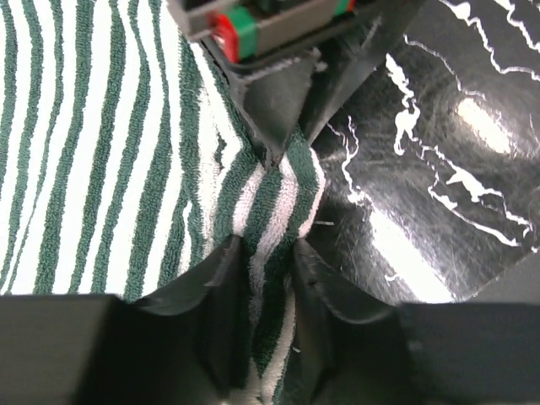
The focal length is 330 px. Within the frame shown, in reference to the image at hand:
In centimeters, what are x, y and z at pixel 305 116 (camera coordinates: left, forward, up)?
(-1.2, 11.9, 3.2)

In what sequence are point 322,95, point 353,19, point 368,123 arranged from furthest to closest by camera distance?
point 368,123 > point 322,95 > point 353,19

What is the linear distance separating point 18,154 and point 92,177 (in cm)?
4.8

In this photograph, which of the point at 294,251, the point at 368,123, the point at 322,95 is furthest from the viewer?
the point at 368,123

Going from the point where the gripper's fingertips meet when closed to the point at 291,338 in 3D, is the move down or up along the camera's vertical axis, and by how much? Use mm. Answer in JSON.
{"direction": "down", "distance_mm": 41}

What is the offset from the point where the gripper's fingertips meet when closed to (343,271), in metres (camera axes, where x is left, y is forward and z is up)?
(-0.036, 0.004, -0.011)

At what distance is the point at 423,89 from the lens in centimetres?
15.2

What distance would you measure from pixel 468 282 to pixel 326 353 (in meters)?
0.111

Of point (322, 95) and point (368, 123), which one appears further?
point (368, 123)

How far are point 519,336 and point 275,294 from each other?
120 mm

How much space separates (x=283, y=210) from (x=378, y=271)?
0.175ft

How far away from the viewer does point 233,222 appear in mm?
143

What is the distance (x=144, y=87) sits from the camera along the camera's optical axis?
0.535ft

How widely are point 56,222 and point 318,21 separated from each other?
0.514ft

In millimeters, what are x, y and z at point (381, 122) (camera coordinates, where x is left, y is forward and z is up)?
(-52, 154, 39)

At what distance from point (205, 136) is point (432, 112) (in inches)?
4.13

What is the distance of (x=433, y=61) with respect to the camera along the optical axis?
0.152 metres

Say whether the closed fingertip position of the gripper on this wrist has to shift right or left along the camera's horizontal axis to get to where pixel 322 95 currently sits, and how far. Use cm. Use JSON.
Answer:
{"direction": "right", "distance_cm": 1.8}

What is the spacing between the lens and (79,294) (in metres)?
0.035

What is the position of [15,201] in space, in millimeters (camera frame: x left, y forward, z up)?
(134, 170, 2)

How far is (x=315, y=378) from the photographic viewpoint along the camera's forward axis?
7.5 centimetres

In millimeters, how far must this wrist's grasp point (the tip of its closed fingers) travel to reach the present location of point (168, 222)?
47

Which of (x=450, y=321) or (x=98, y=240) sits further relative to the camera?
(x=98, y=240)

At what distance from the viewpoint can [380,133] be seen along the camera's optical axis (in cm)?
15.4

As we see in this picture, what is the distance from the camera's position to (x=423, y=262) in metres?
0.147

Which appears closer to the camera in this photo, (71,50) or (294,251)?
(294,251)

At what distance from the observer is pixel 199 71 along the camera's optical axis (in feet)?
0.498
